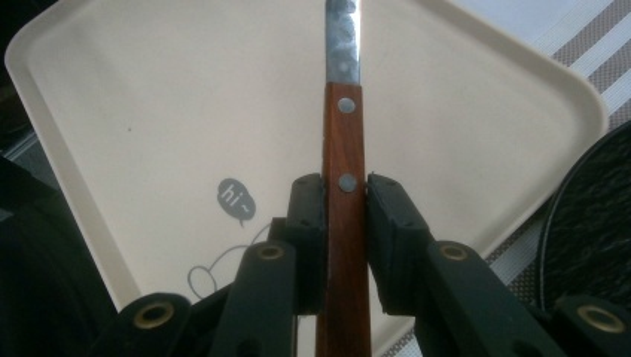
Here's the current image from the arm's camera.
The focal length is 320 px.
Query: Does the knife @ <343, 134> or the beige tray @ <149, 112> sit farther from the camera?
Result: My answer is the beige tray.
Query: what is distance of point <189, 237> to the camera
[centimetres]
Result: Looks like 19.2 cm.
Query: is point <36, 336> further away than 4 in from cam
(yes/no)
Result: Yes.
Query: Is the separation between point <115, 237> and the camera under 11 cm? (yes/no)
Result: No.
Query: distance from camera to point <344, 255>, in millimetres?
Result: Maybe 85 mm.
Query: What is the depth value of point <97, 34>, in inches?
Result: Depth: 10.7 in.
